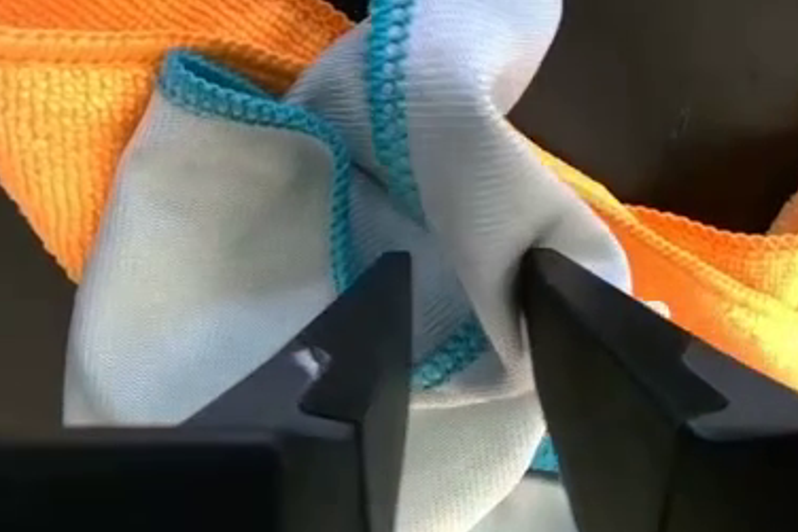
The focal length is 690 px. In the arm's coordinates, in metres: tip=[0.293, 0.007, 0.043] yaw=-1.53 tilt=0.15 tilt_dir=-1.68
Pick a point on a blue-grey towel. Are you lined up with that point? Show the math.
Blue-grey towel: at (383, 196)
Where the gripper would land: (486, 286)
Gap right in the picture ≈ -0.015 m
Gap up in the picture ≈ 0.012 m
Picture right, in the arm's axes = (cos(yaw), sin(yaw)) = (cos(-1.53), sin(-1.53)) = (0.041, -0.999)
Picture up, in the arm's axes = (-sin(yaw), cos(yaw)) = (0.999, 0.041)
Move = gap right · picture right + gap up · picture up = -0.015 · (0.041, -0.999) + 0.012 · (0.999, 0.041) = (0.011, 0.015) m
New position = tip + move = (0.293, 0.007) + (0.011, 0.015) = (0.304, 0.022) m
Length of the move = √(0.011² + 0.015²) = 0.019 m
Lined up (within 0.02 m)? 0.019 < 0.02, so yes
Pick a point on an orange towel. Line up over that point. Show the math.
Orange towel: at (43, 28)
Where the gripper would land: (486, 286)
Gap right in the picture ≈ -0.068 m
Gap up in the picture ≈ 0.037 m
Picture right, in the arm's axes = (cos(yaw), sin(yaw)) = (cos(-1.53), sin(-1.53)) = (0.041, -0.999)
Picture up, in the arm's axes = (-sin(yaw), cos(yaw)) = (0.999, 0.041)
Move = gap right · picture right + gap up · picture up = -0.068 · (0.041, -0.999) + 0.037 · (0.999, 0.041) = (0.034, 0.069) m
New position = tip + move = (0.293, 0.007) + (0.034, 0.069) = (0.327, 0.076) m
Length of the move = √(0.034² + 0.069²) = 0.077 m
Lined up before moving (within 0.02 m)? 0.077 ≥ 0.02, so no
